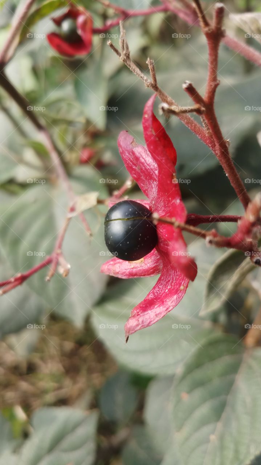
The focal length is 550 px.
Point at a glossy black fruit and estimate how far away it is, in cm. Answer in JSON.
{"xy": [129, 230], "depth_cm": 8.5}
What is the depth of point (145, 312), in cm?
8.4
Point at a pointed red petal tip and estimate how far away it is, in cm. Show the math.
Position in the image: (158, 299)
Edge pixels: (126, 337), (180, 273)
Apparent span = sqrt((180 - 126)^2 + (337 - 273)^2) = 84 px
Real span ≈ 1.3 cm
Depth = focal length * real span / apparent span = 550 * 1.3 / 84 = 8.5 cm
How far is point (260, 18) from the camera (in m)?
0.115
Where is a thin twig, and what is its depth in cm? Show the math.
Position in the image: (157, 88)
Edge pixels: (109, 41), (212, 149)
Apparent span = sqrt((212 - 109)^2 + (149 - 41)^2) = 149 px
Real span ≈ 2.1 cm
Depth = focal length * real span / apparent span = 550 * 2.1 / 149 = 7.8 cm
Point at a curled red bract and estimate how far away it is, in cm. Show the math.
Position in the image: (169, 237)
Edge pixels: (151, 97), (158, 318)
Apparent span = sqrt((158 - 151)^2 + (318 - 97)^2) = 221 px
Real span ≈ 3.4 cm
Depth = focal length * real span / apparent span = 550 * 3.4 / 221 = 8.5 cm
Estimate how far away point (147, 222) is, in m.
0.087
